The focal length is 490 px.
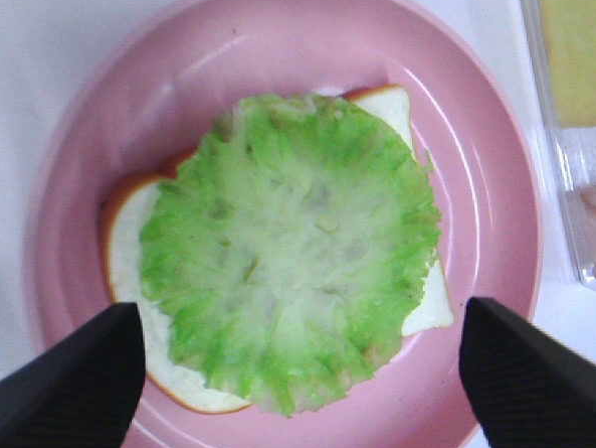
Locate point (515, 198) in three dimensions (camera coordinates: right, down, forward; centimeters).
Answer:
(9.9, -1.1, 22.5)

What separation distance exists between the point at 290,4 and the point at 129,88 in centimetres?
6.4

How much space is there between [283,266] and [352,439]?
0.322ft

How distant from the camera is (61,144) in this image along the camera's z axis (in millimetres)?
150

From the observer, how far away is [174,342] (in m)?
0.172

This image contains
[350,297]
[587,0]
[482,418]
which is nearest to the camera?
[482,418]

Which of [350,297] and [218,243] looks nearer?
[218,243]

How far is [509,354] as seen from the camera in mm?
99

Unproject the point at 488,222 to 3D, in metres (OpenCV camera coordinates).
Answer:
(0.090, -0.001, 0.234)

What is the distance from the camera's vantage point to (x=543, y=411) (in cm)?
8.8

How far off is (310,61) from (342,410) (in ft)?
0.502

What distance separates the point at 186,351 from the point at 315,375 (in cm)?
5.2

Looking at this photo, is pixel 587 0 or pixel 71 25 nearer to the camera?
pixel 71 25

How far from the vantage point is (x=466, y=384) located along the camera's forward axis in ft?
0.393

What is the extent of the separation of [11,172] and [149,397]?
0.094 m

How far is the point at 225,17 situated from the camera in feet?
0.551

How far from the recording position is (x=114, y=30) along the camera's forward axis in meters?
0.175

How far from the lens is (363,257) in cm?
19.4

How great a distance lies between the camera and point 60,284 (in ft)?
0.536

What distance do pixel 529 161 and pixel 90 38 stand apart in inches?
7.15

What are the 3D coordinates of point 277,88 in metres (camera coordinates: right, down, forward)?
(-0.008, -0.054, 0.195)

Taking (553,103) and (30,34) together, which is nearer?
(30,34)

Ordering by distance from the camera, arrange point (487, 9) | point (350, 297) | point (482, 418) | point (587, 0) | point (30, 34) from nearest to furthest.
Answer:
point (482, 418)
point (30, 34)
point (350, 297)
point (587, 0)
point (487, 9)
